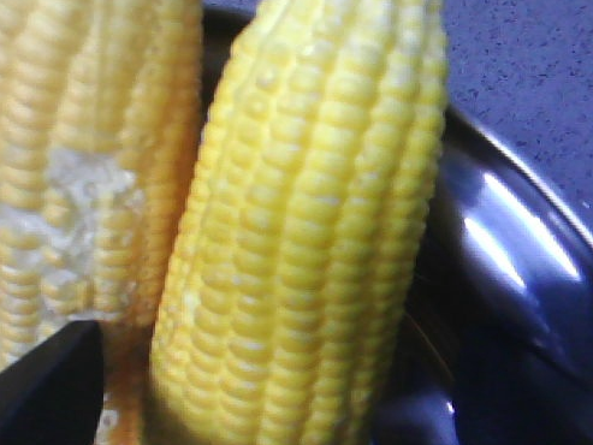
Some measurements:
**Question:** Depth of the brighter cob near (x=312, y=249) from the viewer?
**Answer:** 9.4 centimeters.

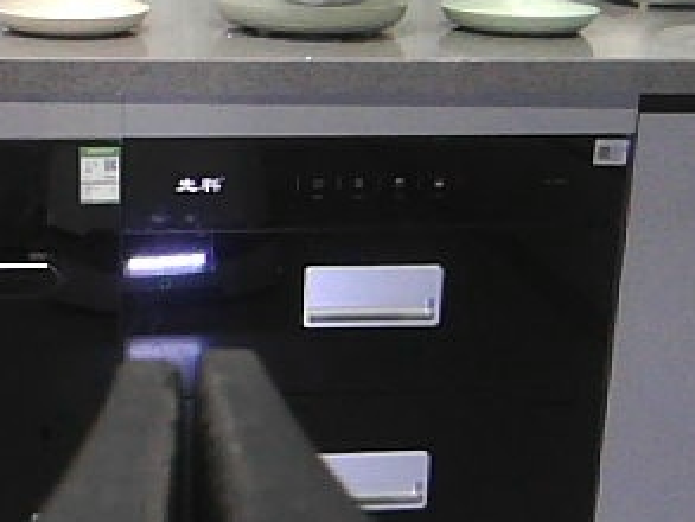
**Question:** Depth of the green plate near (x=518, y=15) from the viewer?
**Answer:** 160.3 centimeters.

